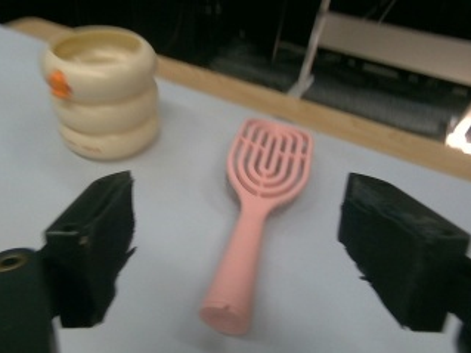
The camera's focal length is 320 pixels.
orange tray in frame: No
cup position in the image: (102, 92)
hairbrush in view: Yes
